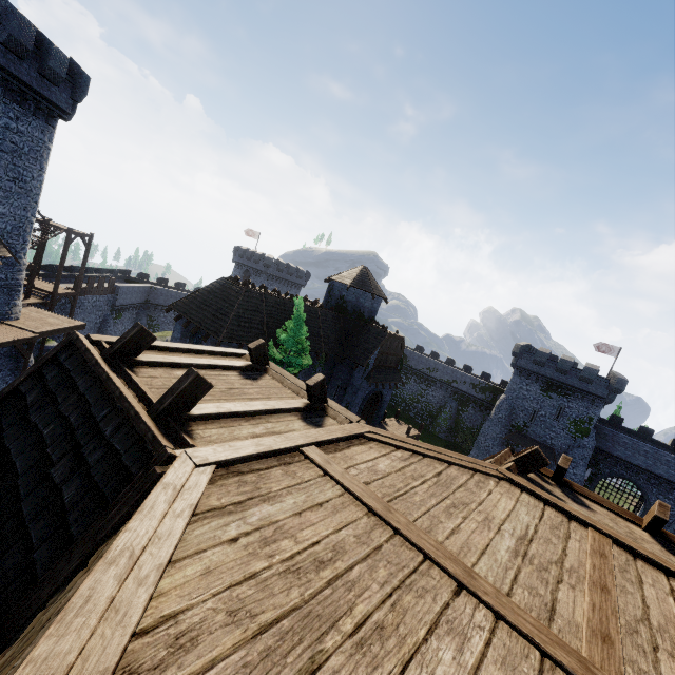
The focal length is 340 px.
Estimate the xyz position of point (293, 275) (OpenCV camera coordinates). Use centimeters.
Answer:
(-841, -1186, 6488)

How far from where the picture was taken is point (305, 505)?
287cm

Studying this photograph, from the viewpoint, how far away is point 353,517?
116 inches

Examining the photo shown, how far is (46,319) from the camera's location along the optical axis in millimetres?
25438

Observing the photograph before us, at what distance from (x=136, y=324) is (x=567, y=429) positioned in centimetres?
4809

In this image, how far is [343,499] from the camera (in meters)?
3.14

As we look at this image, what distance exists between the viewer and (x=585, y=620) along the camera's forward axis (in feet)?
8.70

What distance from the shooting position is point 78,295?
116 ft

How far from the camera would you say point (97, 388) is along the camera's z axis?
12.0ft

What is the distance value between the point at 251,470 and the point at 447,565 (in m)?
1.82

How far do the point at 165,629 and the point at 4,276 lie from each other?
2953cm

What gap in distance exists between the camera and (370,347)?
93.9 ft

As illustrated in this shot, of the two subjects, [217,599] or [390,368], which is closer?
[217,599]

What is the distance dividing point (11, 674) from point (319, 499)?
1.99 meters

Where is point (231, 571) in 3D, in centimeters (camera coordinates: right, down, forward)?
(-64, 140, 203)

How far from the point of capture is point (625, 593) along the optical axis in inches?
129

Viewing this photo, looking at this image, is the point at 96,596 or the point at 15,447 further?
the point at 15,447

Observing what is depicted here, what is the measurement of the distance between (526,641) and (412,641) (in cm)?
92

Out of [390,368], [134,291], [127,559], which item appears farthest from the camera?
[134,291]

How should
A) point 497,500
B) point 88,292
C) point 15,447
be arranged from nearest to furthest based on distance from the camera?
point 15,447, point 497,500, point 88,292

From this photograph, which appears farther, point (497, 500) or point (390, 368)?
point (390, 368)

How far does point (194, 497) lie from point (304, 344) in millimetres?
19594

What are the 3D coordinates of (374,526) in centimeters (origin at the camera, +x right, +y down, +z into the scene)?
(32, 163, 291)
